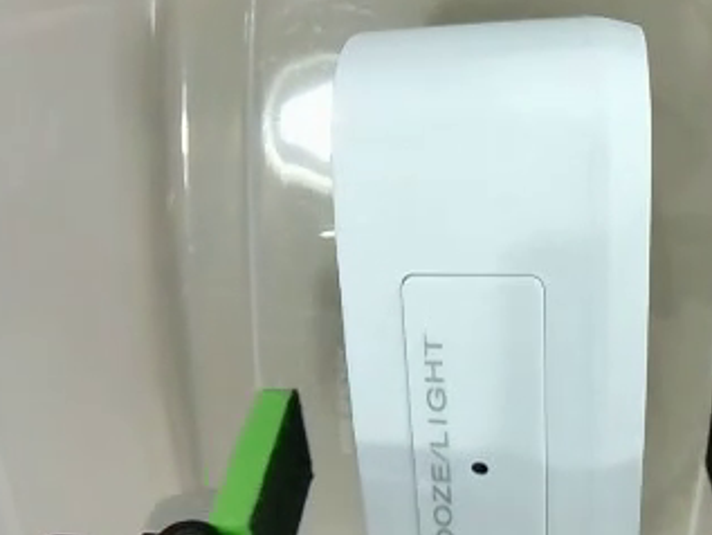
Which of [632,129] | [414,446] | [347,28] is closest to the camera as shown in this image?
[632,129]

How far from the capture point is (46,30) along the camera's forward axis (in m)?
0.16

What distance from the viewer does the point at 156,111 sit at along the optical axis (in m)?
0.20

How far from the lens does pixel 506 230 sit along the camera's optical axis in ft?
0.38

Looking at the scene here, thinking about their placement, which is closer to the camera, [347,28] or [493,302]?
[493,302]

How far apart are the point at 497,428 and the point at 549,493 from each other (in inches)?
0.58

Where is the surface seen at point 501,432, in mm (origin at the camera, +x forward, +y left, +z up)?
(126, -22, -26)

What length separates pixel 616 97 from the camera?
0.11m

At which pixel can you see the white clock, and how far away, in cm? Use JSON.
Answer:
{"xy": [497, 207], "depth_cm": 11.5}

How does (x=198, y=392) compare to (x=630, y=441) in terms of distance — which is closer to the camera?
(x=630, y=441)

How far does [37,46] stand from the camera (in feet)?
0.53

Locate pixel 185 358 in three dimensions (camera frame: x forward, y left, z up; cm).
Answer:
(22.0, 4.7, -2.5)

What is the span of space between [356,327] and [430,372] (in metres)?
0.01

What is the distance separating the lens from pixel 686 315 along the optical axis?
186 millimetres

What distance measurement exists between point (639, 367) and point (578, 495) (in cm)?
2.5

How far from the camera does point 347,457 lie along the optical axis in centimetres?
21.8

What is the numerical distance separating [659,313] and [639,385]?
7.5 cm

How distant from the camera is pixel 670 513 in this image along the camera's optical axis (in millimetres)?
203
